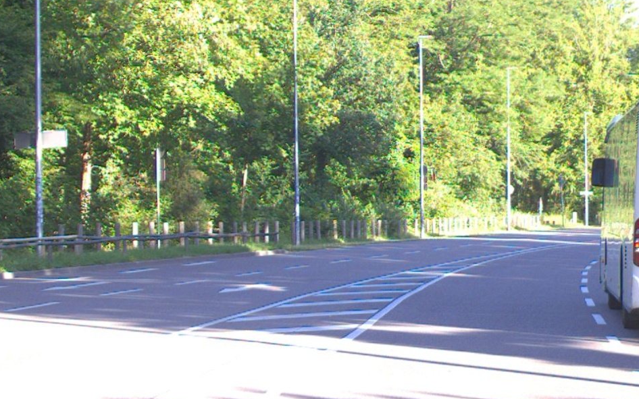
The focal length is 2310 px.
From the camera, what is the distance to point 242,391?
1922 centimetres

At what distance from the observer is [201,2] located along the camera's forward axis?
231 ft

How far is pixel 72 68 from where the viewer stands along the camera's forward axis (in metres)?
66.1

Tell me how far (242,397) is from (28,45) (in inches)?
1826

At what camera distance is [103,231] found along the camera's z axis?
6695 cm

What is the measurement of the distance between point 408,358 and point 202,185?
54585mm

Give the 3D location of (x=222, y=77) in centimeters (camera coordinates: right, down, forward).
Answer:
(-284, -353, 6801)

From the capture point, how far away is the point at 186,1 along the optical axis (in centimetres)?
7058

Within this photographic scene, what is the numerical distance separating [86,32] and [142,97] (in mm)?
3965

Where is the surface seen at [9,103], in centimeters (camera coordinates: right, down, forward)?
(-787, -242, 5930)

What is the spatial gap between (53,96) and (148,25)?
11.1 feet

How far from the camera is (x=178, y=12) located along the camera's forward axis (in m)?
71.8

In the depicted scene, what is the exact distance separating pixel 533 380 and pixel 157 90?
50.2 meters

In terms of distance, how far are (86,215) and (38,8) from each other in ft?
21.5

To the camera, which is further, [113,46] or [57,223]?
[113,46]

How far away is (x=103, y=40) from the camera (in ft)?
221

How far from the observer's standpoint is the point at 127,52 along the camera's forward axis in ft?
218

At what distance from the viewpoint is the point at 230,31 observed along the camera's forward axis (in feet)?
222

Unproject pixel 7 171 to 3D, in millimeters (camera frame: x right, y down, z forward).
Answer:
(-8495, -772, 63456)
